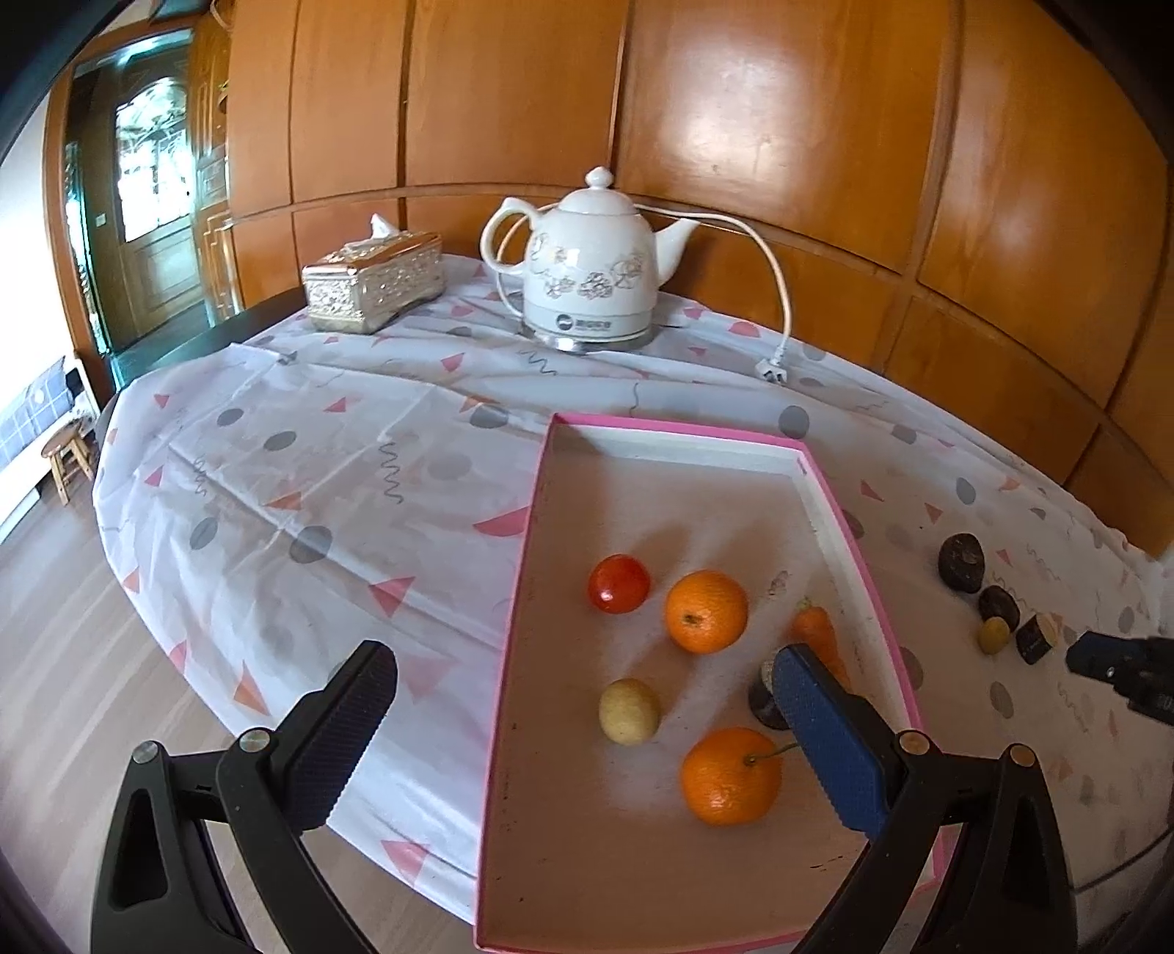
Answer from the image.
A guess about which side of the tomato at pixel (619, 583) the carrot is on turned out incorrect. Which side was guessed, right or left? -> Left
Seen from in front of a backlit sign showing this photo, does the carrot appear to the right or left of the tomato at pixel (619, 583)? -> Right
